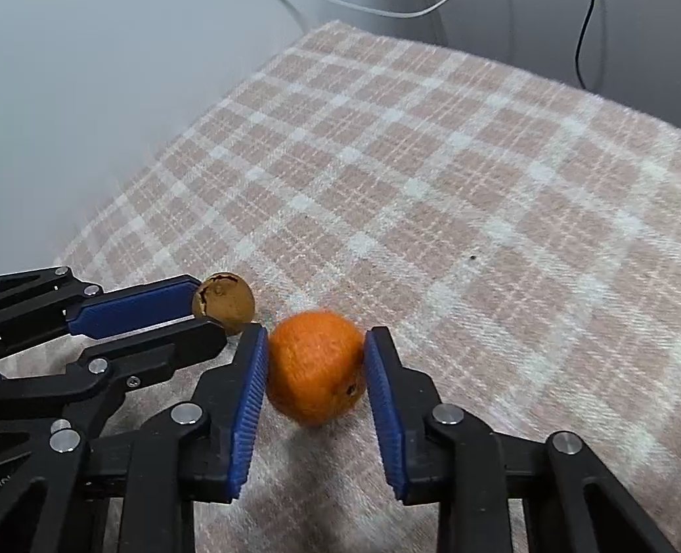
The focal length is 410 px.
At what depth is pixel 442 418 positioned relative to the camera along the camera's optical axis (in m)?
0.08

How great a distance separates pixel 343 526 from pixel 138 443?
88 millimetres

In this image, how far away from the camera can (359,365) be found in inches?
4.92

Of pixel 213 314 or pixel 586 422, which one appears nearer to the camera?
pixel 586 422

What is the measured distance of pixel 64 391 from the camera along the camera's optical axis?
101 mm

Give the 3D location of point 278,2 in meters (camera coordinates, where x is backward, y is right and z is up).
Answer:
(-0.303, -0.053, 0.248)

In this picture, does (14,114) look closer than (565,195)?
No

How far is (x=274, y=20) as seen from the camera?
31.2 centimetres

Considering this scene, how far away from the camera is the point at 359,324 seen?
0.17 meters

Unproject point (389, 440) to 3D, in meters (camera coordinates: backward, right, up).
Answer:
(-0.083, 0.011, -0.036)

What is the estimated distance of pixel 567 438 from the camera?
0.234 feet

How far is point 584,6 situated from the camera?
0.27 metres

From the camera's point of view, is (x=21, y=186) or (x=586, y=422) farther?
(x=21, y=186)

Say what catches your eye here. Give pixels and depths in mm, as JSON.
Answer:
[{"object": "orange tangerine", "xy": [316, 377], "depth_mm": 119}]

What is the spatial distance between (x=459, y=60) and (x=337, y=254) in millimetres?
161

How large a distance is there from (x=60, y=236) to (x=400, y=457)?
1.087 feet

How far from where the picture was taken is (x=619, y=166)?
6.06 inches

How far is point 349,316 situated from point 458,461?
0.10m
